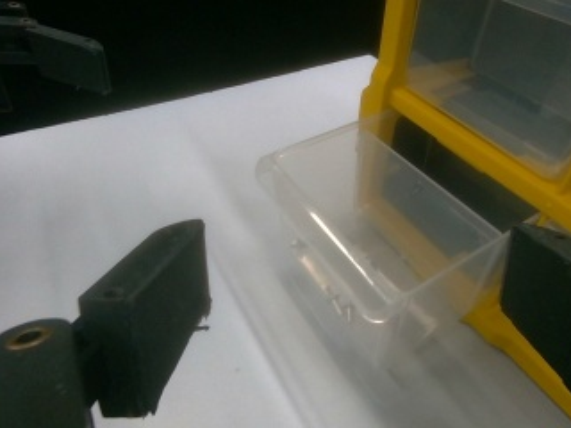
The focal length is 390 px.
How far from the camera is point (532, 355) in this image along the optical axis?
0.214m

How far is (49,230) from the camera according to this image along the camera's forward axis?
33.3 cm

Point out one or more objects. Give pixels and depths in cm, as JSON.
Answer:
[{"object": "drawer", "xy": [370, 222], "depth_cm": 29.9}]

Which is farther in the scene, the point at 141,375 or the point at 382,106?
the point at 382,106

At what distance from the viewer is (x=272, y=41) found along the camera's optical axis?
1.899 feet

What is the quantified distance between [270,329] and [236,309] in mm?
29

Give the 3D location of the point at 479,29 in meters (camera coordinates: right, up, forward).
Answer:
(0.099, 0.095, 0.190)

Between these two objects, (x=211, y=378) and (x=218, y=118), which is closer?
(x=211, y=378)

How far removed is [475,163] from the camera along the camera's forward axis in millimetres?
203

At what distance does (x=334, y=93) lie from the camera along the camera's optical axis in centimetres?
48.9

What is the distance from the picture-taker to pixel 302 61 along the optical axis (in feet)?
2.011

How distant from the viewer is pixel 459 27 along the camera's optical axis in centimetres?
19.9

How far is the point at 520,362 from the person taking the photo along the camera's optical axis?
0.223 metres

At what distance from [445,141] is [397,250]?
0.303 feet

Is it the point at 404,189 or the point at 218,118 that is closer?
the point at 404,189

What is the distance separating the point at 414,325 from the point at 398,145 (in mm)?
139

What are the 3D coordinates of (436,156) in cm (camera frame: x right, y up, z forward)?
(10.1, 3.9, 25.1)

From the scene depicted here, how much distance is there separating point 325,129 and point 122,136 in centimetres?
21.9
